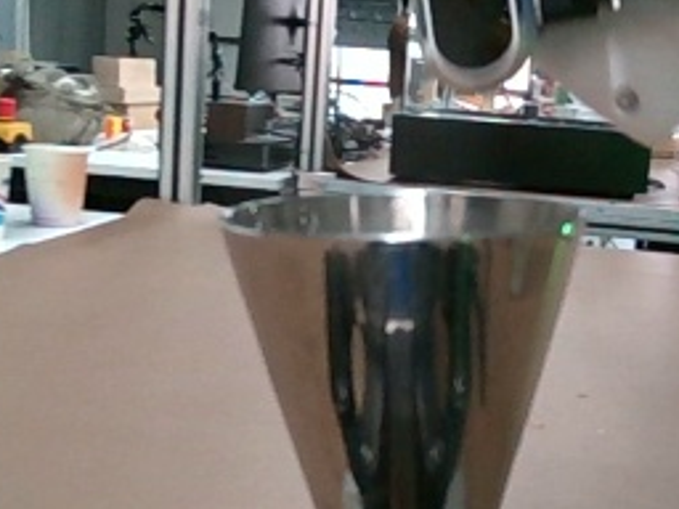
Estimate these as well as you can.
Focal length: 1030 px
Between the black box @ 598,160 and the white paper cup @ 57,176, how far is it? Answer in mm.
1023 mm
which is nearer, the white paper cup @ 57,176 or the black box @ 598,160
The white paper cup
